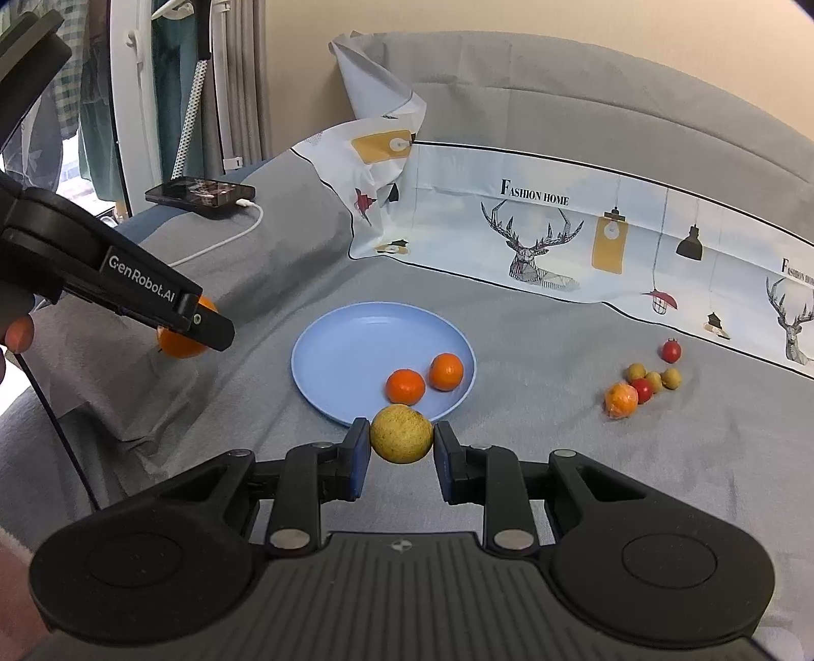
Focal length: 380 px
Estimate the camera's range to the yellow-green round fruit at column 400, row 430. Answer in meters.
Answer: 0.133 m or so.
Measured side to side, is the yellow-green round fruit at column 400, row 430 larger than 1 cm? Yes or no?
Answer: Yes
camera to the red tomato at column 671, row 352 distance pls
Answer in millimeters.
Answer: Approximately 438 mm.
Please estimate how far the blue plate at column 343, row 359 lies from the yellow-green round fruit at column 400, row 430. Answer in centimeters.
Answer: Straight line: 29.8 cm.
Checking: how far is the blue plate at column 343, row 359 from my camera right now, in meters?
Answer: The blue plate at column 343, row 359 sits about 0.423 m away.
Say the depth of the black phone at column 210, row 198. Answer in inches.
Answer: Approximately 15.2 in.
